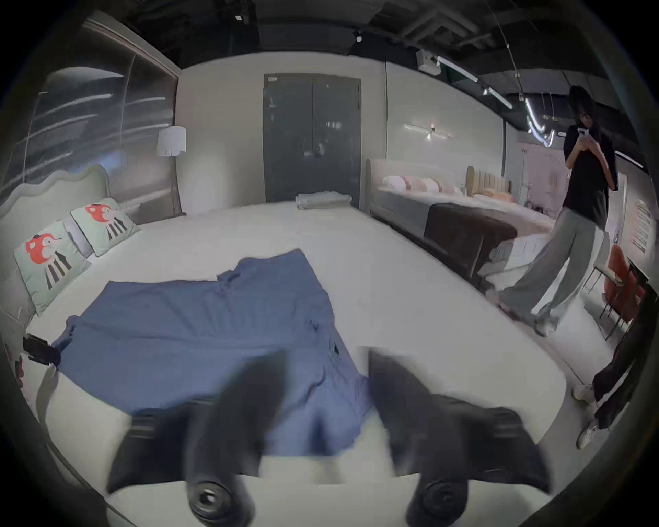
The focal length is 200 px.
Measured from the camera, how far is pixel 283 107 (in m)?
2.111

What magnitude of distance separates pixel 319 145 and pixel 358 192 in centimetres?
95.9

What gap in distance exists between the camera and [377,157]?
2.724 m

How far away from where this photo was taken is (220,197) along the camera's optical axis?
2.443m

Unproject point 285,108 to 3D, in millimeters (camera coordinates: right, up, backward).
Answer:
(-621, 2197, -2123)

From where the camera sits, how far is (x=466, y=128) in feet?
8.757

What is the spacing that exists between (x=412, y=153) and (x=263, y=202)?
100.99 inches

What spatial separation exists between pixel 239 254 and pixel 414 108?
3.640m

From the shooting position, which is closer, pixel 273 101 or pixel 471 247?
pixel 471 247

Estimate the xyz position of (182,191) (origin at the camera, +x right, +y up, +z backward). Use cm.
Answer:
(-215.6, 107.8, -220.6)

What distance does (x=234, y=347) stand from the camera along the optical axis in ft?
0.748

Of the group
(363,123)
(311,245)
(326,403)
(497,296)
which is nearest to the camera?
(326,403)

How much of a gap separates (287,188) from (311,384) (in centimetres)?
285.4

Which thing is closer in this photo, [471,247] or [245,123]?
[471,247]

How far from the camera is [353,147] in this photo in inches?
101.81

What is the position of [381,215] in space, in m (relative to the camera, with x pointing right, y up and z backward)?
(0.708, 0.678, -2.568)

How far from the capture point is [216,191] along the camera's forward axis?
2.386m

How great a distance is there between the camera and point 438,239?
149.9 cm

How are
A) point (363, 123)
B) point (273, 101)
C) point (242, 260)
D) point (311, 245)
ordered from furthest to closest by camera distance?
point (363, 123) > point (273, 101) > point (311, 245) > point (242, 260)

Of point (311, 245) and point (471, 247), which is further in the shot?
point (471, 247)

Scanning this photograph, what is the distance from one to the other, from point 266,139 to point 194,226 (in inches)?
84.43

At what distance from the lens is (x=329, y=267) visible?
445 mm

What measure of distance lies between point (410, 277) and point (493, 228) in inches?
45.72
